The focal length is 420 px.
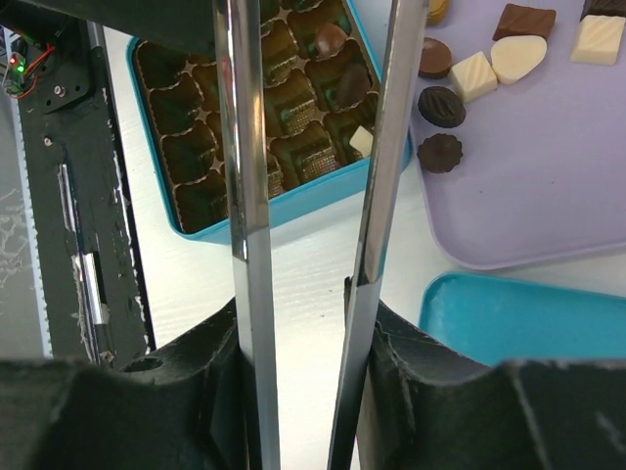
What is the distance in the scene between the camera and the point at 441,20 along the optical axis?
313mm

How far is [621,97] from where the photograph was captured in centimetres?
27.5

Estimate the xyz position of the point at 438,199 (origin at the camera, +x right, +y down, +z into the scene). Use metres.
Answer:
(0.092, -0.026, 0.309)

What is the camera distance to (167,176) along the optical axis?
1.082ft

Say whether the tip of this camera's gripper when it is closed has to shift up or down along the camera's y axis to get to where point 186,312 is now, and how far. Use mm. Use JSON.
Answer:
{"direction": "down", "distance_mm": 51}

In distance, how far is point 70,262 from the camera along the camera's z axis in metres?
0.42

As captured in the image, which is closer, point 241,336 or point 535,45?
point 241,336

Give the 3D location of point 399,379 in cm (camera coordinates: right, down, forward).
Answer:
(1.3, 2.2, 6.4)

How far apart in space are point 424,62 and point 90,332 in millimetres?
376

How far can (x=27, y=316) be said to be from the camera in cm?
43.0

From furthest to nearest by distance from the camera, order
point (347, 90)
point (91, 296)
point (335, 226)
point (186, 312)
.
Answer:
point (91, 296)
point (186, 312)
point (335, 226)
point (347, 90)

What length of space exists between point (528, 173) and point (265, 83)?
0.21m

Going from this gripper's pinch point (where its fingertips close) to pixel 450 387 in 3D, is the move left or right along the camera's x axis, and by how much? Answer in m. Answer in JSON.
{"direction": "right", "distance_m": 0.016}

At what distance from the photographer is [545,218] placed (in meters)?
0.28

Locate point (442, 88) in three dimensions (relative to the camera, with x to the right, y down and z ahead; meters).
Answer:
(0.092, -0.104, 0.301)

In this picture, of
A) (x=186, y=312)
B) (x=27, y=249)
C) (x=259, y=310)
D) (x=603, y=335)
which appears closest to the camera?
(x=259, y=310)

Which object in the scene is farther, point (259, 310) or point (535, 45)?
point (535, 45)

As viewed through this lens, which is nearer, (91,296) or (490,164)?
(490,164)

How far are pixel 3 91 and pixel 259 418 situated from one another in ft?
1.80

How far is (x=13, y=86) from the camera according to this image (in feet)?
1.45

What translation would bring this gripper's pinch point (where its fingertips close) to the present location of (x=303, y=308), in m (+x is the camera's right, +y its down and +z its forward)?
(-0.005, 0.042, 0.188)

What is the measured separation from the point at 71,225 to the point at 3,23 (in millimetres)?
203

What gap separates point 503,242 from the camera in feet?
0.96

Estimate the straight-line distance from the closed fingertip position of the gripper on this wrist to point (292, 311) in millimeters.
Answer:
196

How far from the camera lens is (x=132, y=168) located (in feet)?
1.33

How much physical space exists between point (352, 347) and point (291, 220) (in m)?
0.26

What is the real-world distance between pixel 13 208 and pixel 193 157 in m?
0.25
